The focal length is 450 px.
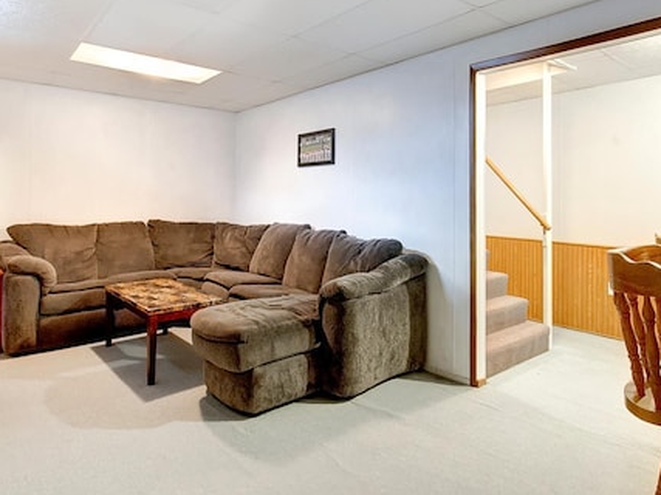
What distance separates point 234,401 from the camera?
111 inches

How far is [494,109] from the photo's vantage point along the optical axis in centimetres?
514

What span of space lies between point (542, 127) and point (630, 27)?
2.12 meters

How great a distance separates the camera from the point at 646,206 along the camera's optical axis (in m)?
4.04

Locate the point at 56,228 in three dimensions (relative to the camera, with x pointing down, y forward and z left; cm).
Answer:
(-21, 451, 267)

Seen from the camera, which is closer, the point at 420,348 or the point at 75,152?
the point at 420,348

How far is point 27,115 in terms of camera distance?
4469mm

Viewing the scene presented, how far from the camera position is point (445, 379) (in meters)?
3.38

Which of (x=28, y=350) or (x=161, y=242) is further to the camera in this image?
(x=161, y=242)

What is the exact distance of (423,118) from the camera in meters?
3.43

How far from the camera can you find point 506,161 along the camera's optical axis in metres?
5.09

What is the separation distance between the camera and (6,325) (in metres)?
3.75

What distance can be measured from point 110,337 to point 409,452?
2.90 metres

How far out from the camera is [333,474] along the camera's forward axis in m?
2.23

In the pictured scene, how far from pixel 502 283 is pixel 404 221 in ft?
3.84

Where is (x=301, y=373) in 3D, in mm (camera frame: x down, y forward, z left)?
(780, 2947, 178)

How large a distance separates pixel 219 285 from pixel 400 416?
2464mm

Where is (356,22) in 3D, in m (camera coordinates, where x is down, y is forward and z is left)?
(-1.45, 2.77, -0.17)

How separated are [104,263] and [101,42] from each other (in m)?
2.27

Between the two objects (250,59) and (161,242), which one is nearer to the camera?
(250,59)

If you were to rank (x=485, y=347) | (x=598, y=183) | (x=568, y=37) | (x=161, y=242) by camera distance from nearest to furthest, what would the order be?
(x=568, y=37) < (x=485, y=347) < (x=598, y=183) < (x=161, y=242)

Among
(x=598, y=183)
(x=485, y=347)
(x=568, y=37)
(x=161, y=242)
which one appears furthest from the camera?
(x=161, y=242)

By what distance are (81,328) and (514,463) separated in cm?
357
